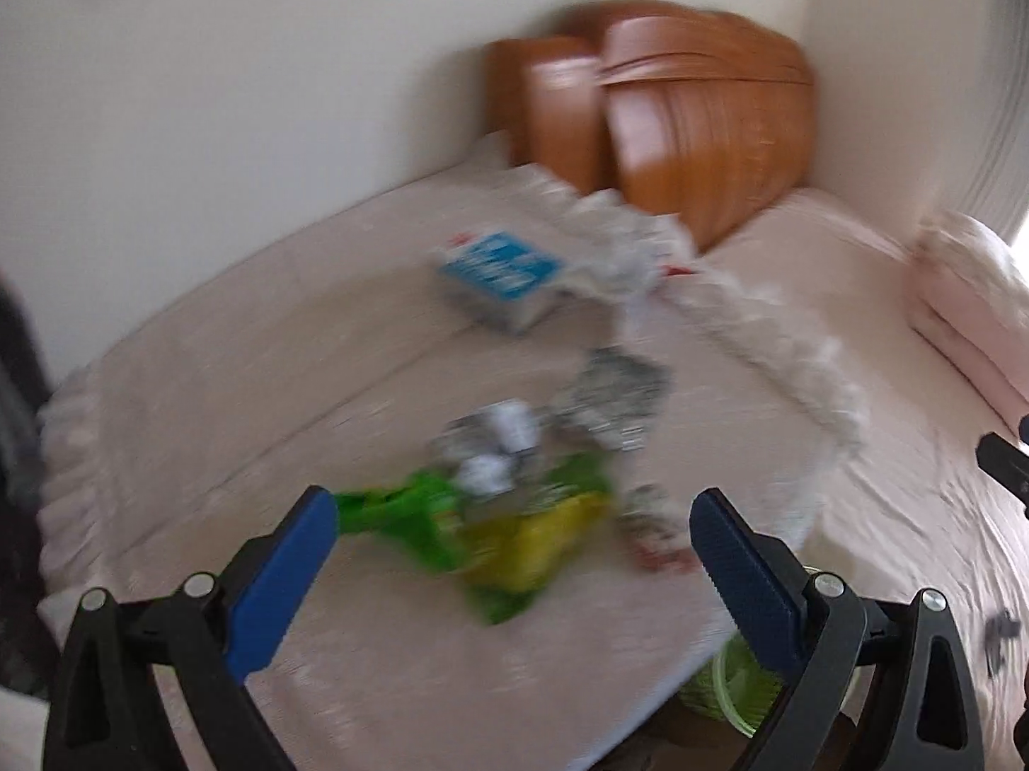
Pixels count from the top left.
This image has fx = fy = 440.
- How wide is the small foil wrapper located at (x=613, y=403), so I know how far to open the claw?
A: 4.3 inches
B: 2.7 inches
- B
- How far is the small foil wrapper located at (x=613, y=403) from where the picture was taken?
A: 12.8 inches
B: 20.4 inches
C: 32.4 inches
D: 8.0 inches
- A
